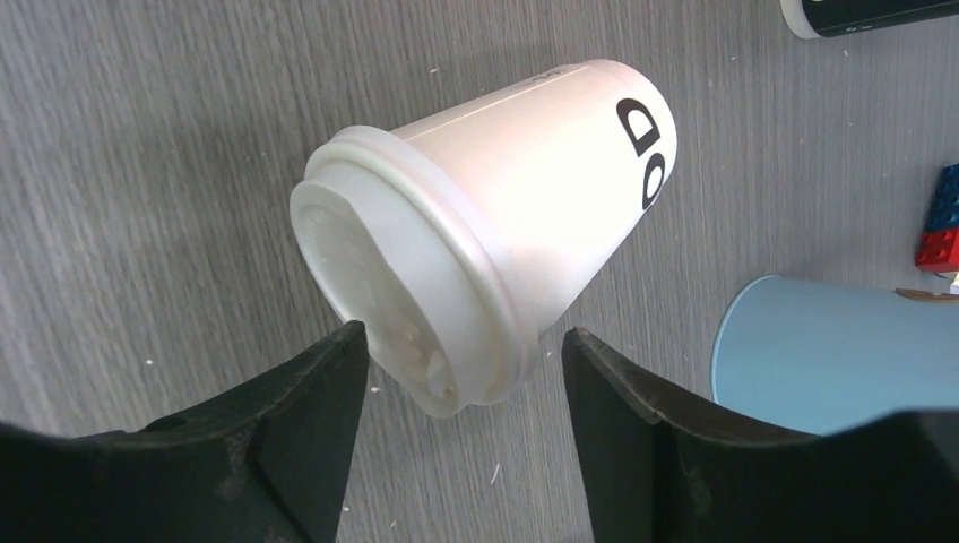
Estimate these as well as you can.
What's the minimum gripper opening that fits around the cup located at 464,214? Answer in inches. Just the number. 2.9
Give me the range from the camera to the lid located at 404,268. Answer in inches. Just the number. 4.2
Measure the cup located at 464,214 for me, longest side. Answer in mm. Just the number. 113
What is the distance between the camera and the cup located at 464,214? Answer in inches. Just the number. 4.1
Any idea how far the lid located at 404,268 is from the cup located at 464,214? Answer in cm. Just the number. 1.7
